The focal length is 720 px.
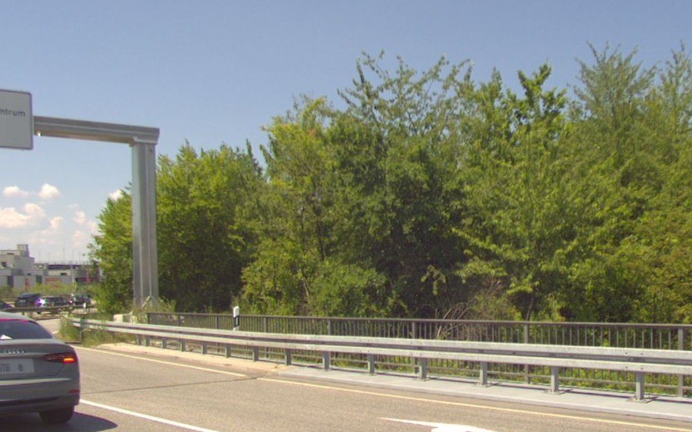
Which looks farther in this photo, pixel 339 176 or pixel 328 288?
pixel 339 176

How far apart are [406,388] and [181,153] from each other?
75.6ft

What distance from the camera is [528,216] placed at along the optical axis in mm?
20923

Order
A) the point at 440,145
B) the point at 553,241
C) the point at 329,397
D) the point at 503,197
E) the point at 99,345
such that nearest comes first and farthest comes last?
the point at 99,345
the point at 329,397
the point at 503,197
the point at 553,241
the point at 440,145

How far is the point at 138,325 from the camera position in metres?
22.3

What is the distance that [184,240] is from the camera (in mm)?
31176

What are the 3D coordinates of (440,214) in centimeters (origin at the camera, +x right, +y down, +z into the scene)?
(288, -4, 2185)

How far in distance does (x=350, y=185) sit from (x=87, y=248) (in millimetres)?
15269

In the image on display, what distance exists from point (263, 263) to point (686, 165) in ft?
53.7

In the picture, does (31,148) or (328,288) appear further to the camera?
(31,148)

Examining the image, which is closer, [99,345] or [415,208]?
[99,345]

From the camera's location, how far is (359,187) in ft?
72.9

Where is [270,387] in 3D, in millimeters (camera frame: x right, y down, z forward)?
(-1297, 2845, 12226)

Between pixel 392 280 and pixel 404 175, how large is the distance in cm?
369

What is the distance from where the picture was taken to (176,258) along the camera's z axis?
31.5 m

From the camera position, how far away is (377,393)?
1109cm

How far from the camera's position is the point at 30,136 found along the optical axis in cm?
2684

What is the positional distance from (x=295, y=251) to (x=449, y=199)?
24.2 feet

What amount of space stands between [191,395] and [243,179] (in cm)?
2159

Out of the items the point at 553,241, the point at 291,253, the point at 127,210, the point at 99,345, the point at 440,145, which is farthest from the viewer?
the point at 127,210

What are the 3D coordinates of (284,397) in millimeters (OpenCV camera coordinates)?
(-938, 2675, 10829)

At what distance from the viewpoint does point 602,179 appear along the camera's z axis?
21.1 meters

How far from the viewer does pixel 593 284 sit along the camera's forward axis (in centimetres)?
2265
